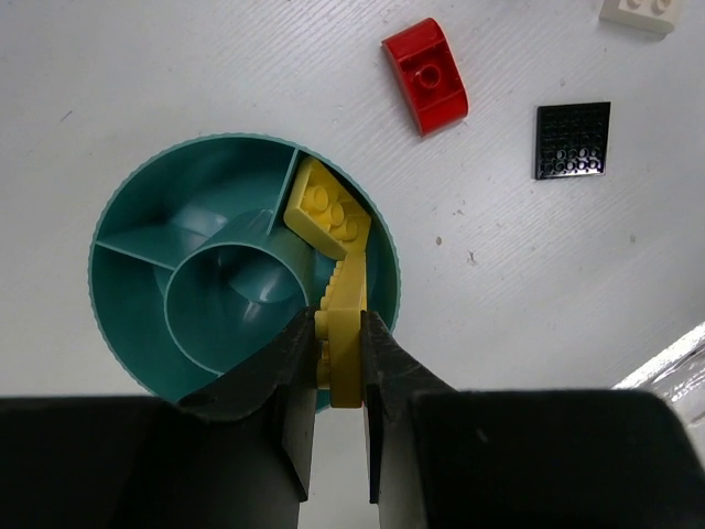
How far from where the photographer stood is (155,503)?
0.114 ft

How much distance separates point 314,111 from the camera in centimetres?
27.4

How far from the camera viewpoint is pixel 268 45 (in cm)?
26.2

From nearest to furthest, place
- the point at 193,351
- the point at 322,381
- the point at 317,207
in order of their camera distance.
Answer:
the point at 322,381
the point at 193,351
the point at 317,207

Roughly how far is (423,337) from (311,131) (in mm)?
167

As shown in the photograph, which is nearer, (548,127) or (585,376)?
(548,127)

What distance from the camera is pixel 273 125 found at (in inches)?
10.81

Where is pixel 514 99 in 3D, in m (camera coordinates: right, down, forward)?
(0.104, -0.111, 0.279)

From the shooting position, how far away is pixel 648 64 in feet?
0.912

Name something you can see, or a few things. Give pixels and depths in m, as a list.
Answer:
- teal dish (111,220): 0.200 m
- central cup (237,291): 0.275 m
- long yellow plate (347,289): 0.154 m
- shorter yellow brick (327,211): 0.225 m

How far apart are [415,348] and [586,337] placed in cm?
13.4

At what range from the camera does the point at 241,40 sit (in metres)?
0.260

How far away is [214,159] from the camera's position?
0.239 metres

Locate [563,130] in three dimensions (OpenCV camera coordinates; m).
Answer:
(0.138, -0.093, 0.284)

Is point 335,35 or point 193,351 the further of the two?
point 335,35

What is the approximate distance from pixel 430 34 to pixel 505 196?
0.379ft

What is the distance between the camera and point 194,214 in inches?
10.49

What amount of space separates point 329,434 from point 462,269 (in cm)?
16.7
